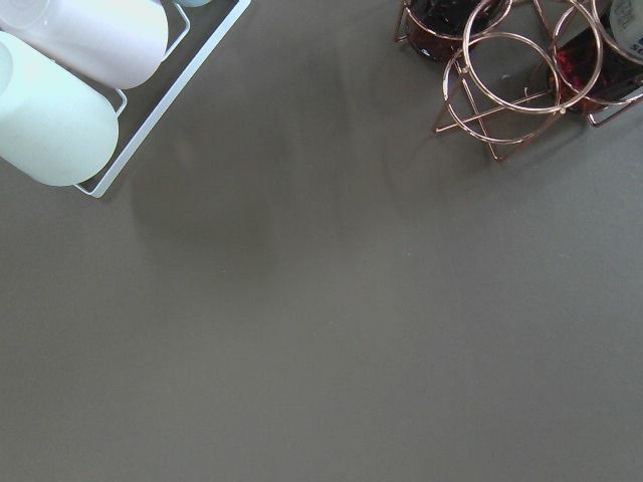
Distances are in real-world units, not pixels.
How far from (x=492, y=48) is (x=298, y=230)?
23.5 cm

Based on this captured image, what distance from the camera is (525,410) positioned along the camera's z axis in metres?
0.376

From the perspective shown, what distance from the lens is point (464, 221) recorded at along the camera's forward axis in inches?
15.59

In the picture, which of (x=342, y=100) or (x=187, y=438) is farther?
(x=342, y=100)

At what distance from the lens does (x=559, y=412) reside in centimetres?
37.5

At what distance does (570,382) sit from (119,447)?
1.216 feet

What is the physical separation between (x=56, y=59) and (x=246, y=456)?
316 millimetres

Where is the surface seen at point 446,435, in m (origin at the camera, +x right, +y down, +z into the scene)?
(0.100, 0.154, 0.375)

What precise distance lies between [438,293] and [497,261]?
57 mm

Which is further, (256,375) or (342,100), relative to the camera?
(342,100)

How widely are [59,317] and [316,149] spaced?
262 mm

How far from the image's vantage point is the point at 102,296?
0.396 m

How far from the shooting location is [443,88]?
1.329 feet

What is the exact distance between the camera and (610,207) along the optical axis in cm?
39.3

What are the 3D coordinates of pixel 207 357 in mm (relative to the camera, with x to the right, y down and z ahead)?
(-95, 95, 388)

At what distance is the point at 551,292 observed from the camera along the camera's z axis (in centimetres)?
38.6

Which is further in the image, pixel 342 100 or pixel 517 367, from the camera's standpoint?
pixel 342 100

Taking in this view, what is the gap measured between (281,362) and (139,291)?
0.443 ft

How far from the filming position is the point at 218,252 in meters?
0.399

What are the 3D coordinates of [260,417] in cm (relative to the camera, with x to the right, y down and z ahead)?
(-5.0, 14.2, 38.1)

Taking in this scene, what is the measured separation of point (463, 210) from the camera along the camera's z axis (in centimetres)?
39.7
